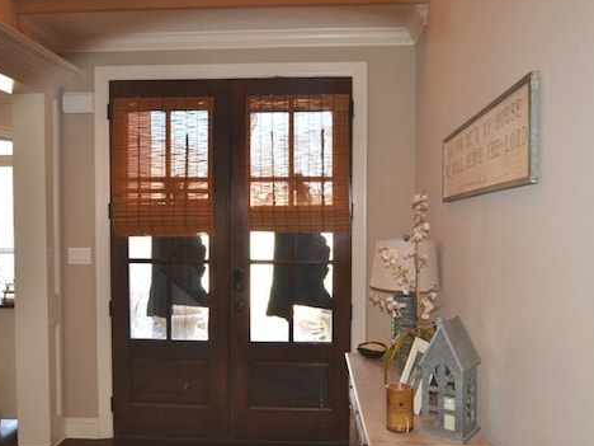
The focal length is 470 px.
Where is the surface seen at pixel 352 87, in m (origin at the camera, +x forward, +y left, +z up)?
(2.98, -0.36, 0.88)

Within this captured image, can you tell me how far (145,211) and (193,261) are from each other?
45 cm

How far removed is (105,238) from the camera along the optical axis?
123 inches

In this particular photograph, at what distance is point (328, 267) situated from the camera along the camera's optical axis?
3060 millimetres

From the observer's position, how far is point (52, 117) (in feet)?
10.00

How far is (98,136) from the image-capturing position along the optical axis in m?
3.11

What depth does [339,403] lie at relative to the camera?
9.96ft

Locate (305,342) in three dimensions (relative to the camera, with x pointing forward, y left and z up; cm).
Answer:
(308, -6, -78)

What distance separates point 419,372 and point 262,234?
1.64 m

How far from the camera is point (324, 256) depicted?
3.06 metres

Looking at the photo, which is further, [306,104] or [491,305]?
[306,104]

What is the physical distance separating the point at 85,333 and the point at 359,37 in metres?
2.65

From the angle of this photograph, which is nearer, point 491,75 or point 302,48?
point 491,75

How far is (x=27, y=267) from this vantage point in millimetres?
2974

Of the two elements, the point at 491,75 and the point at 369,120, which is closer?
the point at 491,75

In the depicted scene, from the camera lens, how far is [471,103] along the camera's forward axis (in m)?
1.69

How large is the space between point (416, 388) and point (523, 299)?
1.79 ft

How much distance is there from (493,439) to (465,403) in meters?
0.23

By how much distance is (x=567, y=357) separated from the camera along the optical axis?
102 centimetres

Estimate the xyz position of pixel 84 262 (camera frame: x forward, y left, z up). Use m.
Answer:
(3.16, 1.42, -0.26)

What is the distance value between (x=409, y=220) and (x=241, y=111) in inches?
51.4
